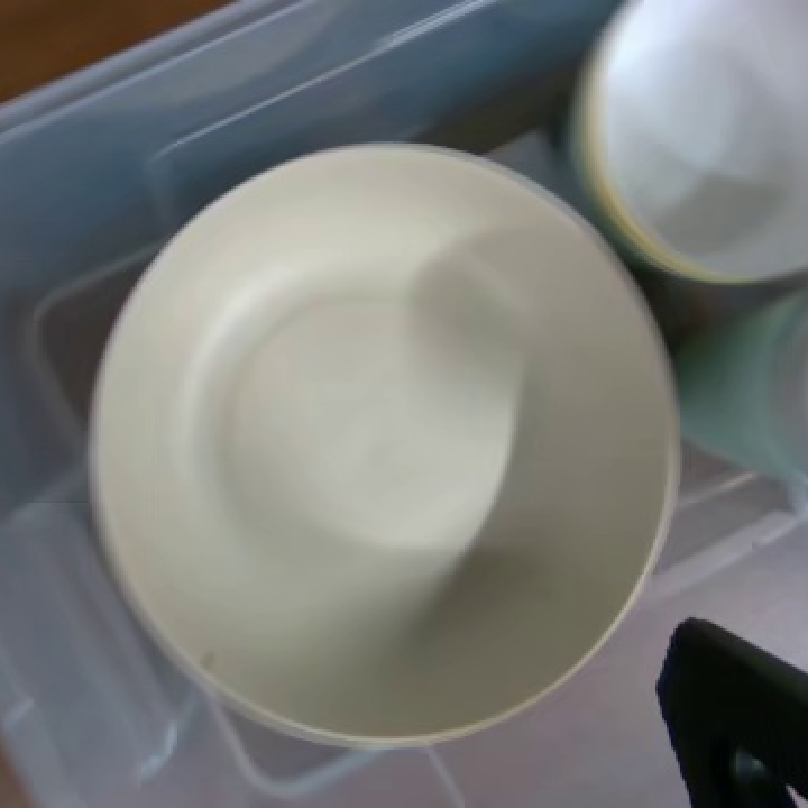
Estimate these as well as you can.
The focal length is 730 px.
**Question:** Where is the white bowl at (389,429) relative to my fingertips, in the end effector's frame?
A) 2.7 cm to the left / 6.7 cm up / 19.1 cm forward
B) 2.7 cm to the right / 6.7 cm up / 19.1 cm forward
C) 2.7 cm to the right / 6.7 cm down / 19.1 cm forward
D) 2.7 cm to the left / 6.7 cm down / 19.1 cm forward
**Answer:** C)

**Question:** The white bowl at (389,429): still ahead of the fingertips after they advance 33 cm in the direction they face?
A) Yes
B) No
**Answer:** B)

